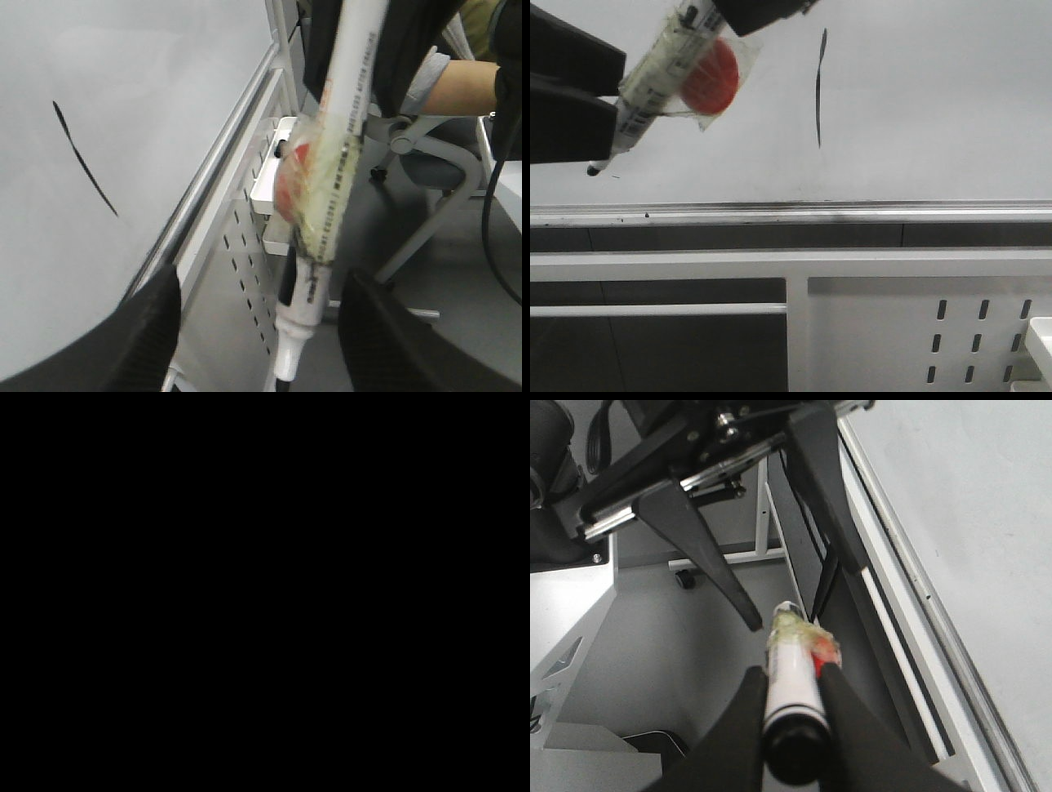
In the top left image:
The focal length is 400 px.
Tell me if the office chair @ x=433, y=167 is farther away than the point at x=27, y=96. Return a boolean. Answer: true
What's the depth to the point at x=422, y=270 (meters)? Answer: 1.243m
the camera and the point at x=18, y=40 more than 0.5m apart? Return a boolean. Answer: false
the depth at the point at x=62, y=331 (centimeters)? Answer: 22.1cm
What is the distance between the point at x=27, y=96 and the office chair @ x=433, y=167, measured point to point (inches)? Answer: 33.0in
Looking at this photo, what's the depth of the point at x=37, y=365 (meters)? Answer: 0.066m
